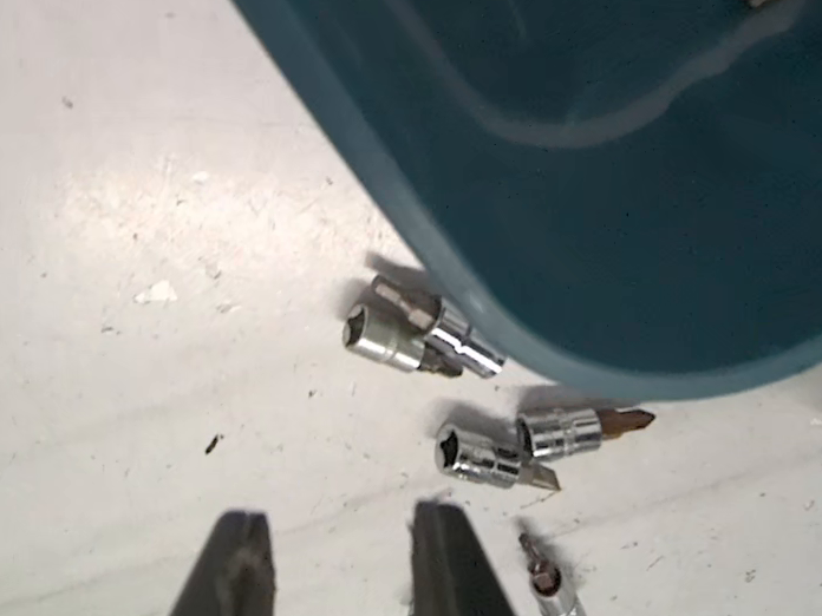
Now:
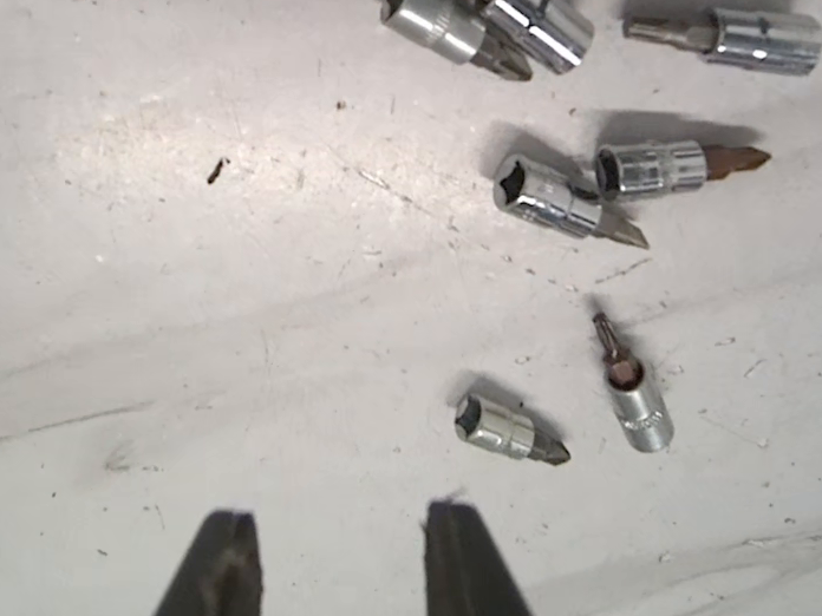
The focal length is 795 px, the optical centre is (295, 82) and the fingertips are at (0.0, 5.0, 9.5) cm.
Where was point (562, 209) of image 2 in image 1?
[489, 465]
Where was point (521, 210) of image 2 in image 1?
[456, 472]
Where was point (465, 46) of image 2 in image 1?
[410, 360]
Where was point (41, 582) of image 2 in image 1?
out of view
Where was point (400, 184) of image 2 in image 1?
[361, 446]
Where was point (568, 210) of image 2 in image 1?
[494, 465]
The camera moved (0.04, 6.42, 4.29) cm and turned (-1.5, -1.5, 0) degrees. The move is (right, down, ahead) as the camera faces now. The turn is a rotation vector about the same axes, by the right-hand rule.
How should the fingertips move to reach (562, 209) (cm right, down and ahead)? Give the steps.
Same point in image 1: (489, 465)
Lens distortion: small, but non-square pixels can throw off triangulation
Depth by eye ≈ 16.6 cm
Right of the camera ≈ 5.6 cm
Down from the camera ≈ 2.5 cm
From the fingertips = (right, down, depth) − fingertips = (5.6, 2.5, 16.6) − (0.0, 5.0, 9.5) = (5.6, -2.5, 7.1) cm
Between the fingers? no
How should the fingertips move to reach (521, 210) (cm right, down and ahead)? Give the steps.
Same point in image 1: (456, 472)
Lens distortion: small, but non-square pixels can throw off triangulation
Depth by eye ≈ 16.7 cm
Right of the camera ≈ 4.7 cm
Down from the camera ≈ 2.5 cm
From the fingertips = (right, down, depth) − fingertips = (4.7, 2.5, 16.7) − (0.0, 5.0, 9.5) = (4.7, -2.5, 7.2) cm
Between the fingers? no
